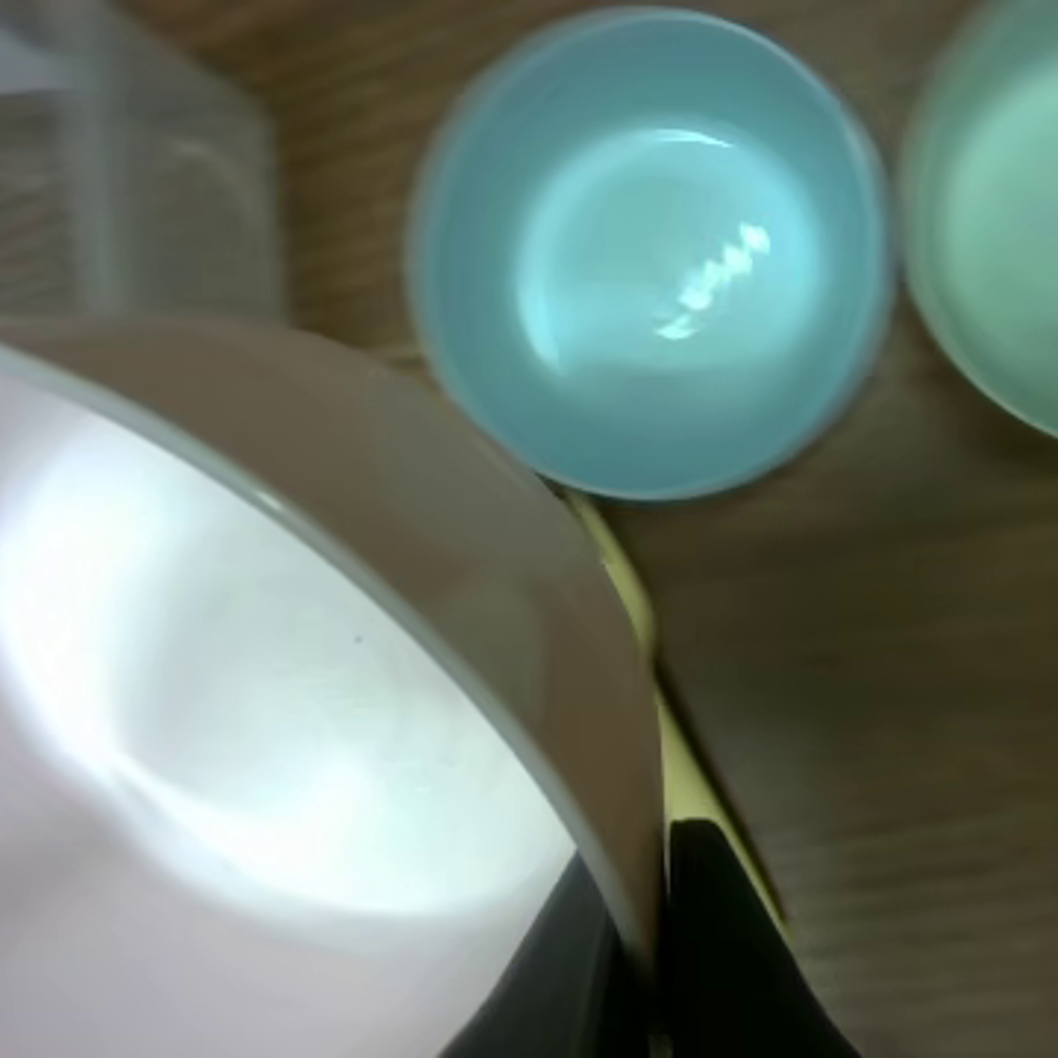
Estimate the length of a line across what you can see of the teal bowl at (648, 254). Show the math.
True span: about 14.0 cm
Edge pixels: (479, 81), (824, 426)
Apparent span = sqrt((824 - 479)^2 + (426 - 81)^2) = 488 px
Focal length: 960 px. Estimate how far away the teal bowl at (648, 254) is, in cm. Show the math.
Distance = focal length * true span / apparent span = 960 * 14.0 / 488 = 27.5 cm
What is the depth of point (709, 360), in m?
0.279
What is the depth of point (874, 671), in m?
0.285
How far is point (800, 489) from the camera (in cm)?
28.1
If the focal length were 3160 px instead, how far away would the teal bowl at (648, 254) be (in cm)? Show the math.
Distance = focal length * true span / apparent span = 3160 * 14.0 / 488 = 90.7 cm
